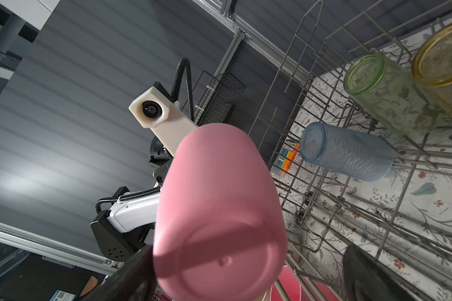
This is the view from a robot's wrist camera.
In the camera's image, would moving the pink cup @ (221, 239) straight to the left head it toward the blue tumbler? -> No
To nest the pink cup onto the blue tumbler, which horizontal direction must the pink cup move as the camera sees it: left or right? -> Right
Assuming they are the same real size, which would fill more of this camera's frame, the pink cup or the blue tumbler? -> The pink cup
